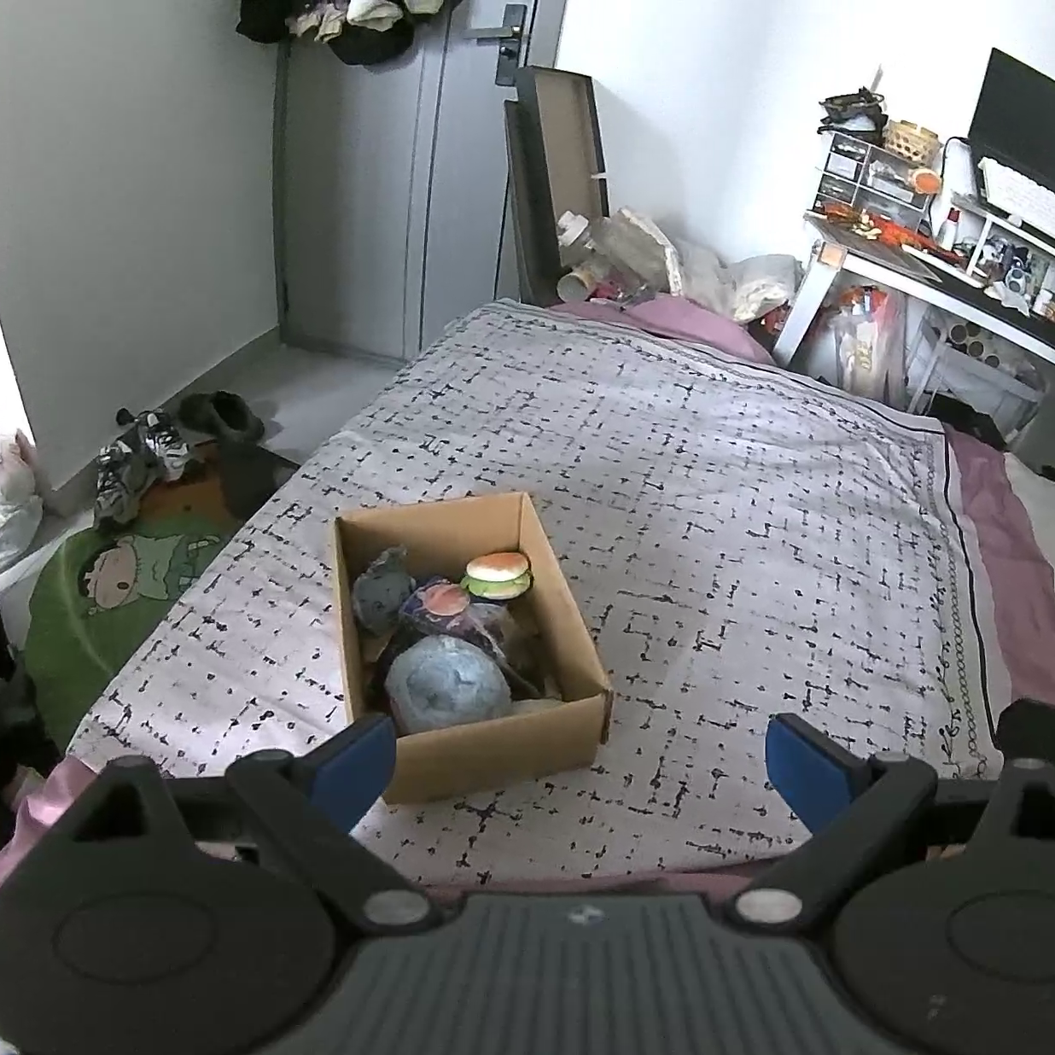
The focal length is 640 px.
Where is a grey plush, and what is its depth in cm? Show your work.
Pixel: (382, 589)
Edges: (357, 577), (405, 601)
Size in the image = sqrt((405 - 357)^2 + (601 - 577)^2) = 54 px
Physical size: about 4.2 cm
Distance from the camera = focal length * physical size / size in the image = 640 * 4.2 / 54 = 49.8 cm
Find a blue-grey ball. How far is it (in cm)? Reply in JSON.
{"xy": [444, 685], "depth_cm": 39.6}
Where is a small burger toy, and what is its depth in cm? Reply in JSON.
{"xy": [498, 573], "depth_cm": 48.2}
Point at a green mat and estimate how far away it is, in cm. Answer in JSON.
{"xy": [111, 589], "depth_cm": 98.9}
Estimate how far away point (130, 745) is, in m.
0.366
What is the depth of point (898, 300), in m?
1.099
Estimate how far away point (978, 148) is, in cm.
88.8
